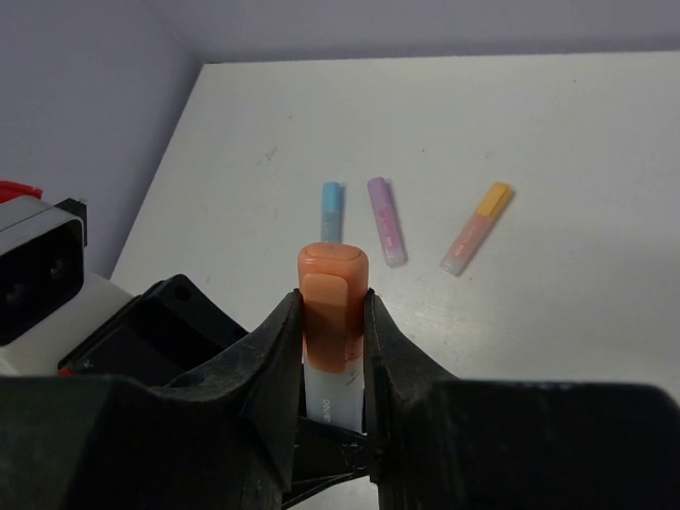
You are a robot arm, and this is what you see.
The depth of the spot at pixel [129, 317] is eighteen centimetres.
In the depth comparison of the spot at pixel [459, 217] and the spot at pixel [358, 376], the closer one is the spot at pixel [358, 376].
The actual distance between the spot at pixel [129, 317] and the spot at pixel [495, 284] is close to thirty-seven centimetres.
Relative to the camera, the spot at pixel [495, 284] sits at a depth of forty-five centimetres.
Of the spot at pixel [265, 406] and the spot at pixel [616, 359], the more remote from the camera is the spot at pixel [616, 359].
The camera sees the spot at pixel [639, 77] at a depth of forty-six centimetres.
